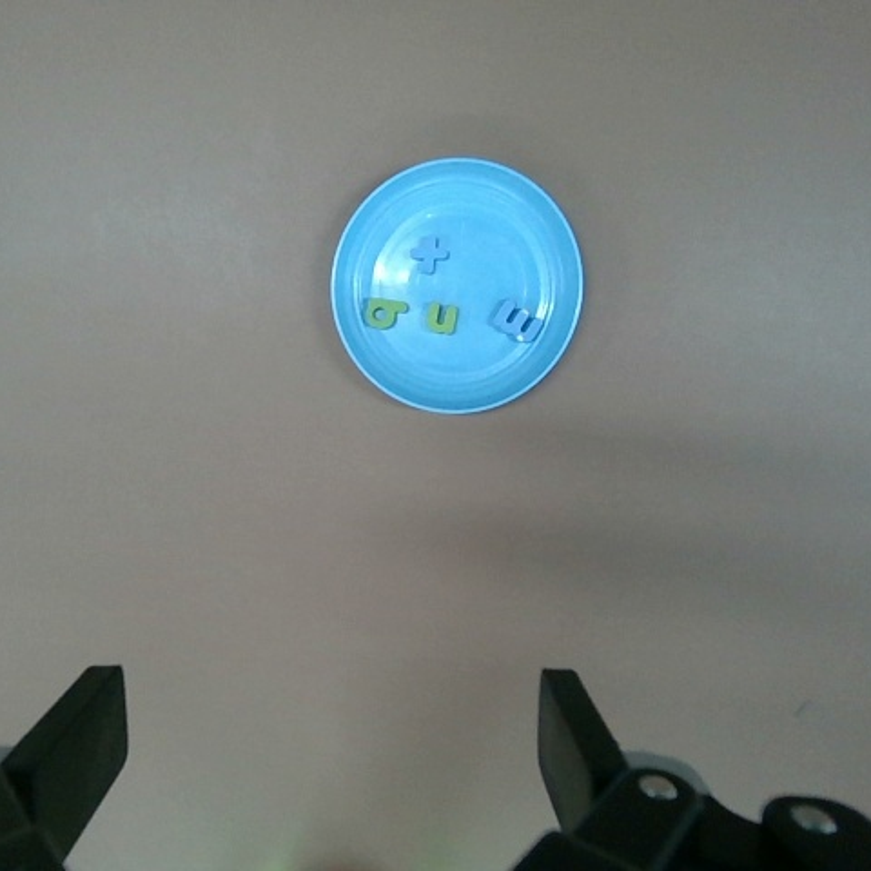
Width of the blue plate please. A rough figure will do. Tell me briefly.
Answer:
Close to 8 in.
